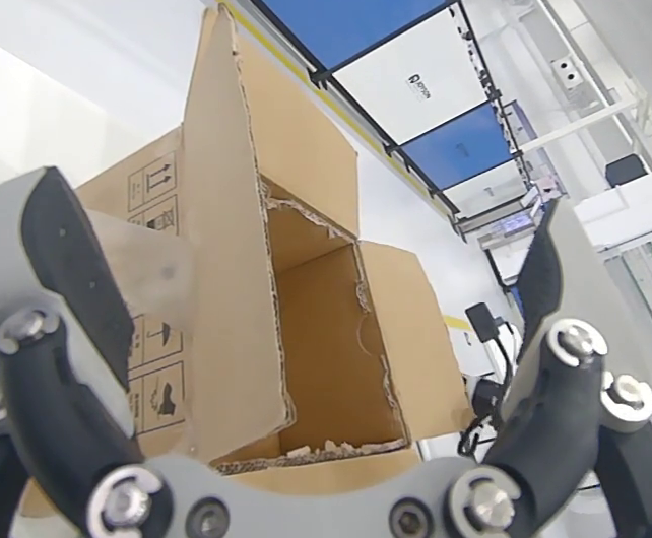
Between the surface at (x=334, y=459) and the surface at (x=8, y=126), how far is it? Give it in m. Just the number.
0.39
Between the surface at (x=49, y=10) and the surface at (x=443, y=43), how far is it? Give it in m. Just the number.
2.68
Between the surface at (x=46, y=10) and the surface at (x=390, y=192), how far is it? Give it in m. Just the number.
3.01
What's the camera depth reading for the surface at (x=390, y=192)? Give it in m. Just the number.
3.95
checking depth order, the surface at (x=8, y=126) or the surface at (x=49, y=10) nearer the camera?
surface at (x=8, y=126)
